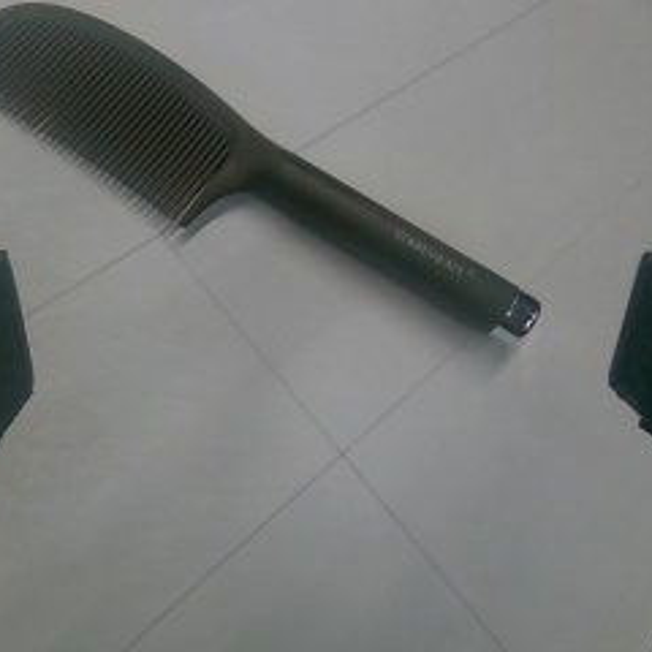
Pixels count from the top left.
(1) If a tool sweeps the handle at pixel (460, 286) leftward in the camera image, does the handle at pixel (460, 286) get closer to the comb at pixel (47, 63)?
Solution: Yes.
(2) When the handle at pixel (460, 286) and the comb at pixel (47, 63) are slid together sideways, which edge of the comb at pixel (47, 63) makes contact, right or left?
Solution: Right.
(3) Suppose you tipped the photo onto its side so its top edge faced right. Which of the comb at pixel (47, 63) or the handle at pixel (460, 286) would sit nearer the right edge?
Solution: The comb.
